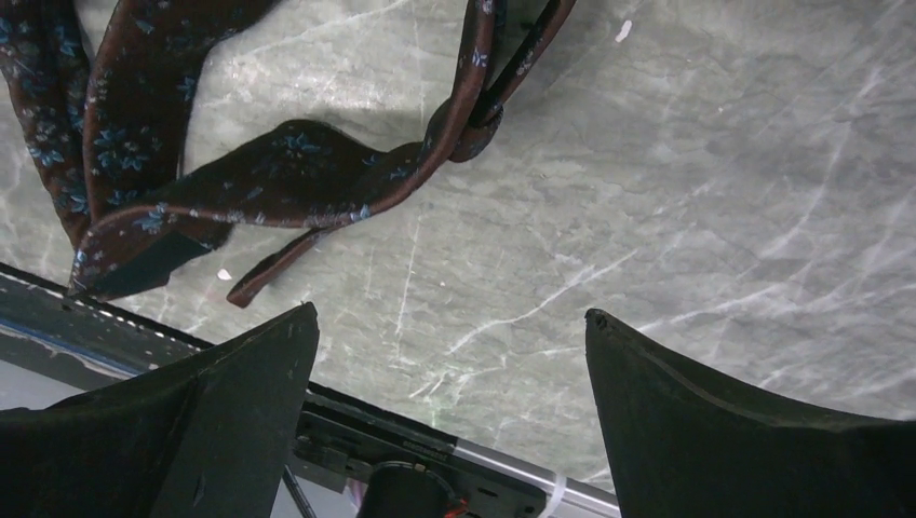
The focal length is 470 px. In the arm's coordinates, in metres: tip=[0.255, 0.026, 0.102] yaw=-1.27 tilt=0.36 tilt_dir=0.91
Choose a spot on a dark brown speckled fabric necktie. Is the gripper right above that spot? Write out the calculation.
Dark brown speckled fabric necktie: pixel (103, 113)
Going straight down, the gripper lands at: (497, 191)
Error right in the picture: about -0.169 m
Error up in the picture: about 0.040 m
Picture right, in the arm's axes = (cos(yaw), sin(yaw)) = (cos(-1.27), sin(-1.27)) = (0.296, -0.955)
Picture up, in the arm's axes = (-sin(yaw), cos(yaw)) = (0.955, 0.296)
Move = error right * picture right + error up * picture up = -0.169 * (0.296, -0.955) + 0.040 * (0.955, 0.296) = (-0.012, 0.173) m
Target = tip + move = (0.255, 0.026) + (-0.012, 0.173) = (0.243, 0.199) m
Length of the move = sqrt((-0.012)^2 + 0.173^2) = 0.173 m
Lined up (within 0.02 m)? 0.173 >= 0.02, so no
